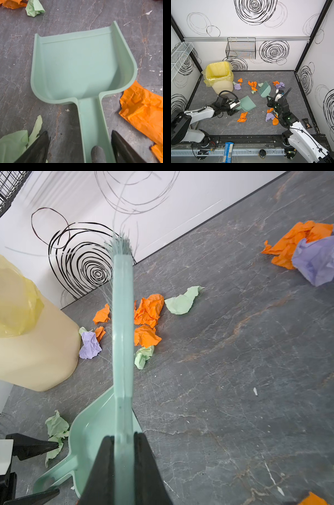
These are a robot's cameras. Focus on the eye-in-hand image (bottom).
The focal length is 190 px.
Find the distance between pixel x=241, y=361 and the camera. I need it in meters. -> Approximately 0.279 m
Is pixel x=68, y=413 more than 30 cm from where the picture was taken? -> Yes
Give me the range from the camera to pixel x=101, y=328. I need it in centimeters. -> Approximately 46.9 cm
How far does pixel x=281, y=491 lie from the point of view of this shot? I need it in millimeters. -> Approximately 204 mm
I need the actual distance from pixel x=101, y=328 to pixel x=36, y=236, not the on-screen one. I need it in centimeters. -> Approximately 36.8 cm
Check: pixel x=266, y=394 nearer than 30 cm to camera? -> Yes
